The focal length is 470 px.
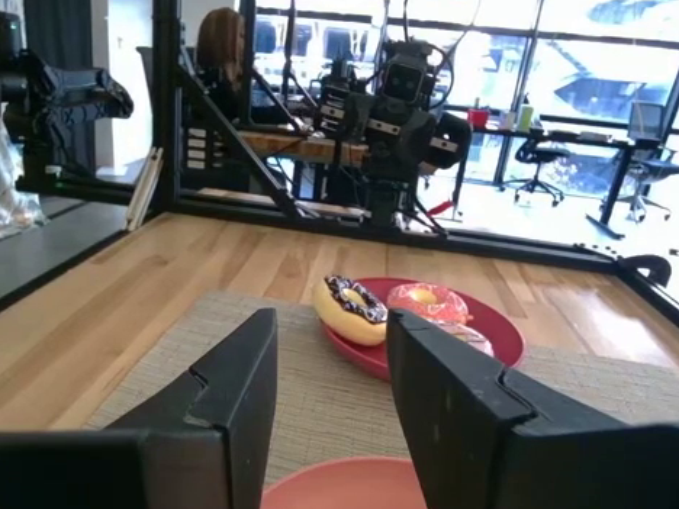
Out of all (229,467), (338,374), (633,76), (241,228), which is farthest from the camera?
(633,76)

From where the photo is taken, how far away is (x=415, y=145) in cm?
56.5

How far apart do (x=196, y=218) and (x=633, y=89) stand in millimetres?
3981

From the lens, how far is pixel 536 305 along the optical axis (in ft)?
1.989

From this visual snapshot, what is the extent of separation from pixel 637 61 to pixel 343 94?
3.956 m

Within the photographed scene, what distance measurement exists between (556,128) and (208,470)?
425.9cm

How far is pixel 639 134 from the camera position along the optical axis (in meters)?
3.763

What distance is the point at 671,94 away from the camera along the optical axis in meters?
3.674

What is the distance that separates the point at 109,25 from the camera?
336.6 cm

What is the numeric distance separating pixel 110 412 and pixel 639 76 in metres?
4.343

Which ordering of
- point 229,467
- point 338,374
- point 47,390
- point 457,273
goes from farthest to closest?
point 457,273
point 338,374
point 47,390
point 229,467

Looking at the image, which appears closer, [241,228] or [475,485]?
[475,485]

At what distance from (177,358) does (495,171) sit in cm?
373.5

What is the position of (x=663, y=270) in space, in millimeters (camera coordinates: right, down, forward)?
(469, 23, 725)

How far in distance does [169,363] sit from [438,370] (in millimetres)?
357

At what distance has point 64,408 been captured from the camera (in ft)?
1.057

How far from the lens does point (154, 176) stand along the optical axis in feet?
2.398

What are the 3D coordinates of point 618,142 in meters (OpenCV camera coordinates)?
(2.048, -0.824, 3.654)

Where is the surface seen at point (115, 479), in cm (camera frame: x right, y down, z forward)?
(-1.6, 1.6, 3.2)

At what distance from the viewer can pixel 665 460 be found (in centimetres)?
3.9

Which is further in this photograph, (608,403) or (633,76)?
(633,76)

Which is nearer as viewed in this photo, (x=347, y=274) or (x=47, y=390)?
(x=47, y=390)

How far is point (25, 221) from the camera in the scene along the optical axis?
2852mm
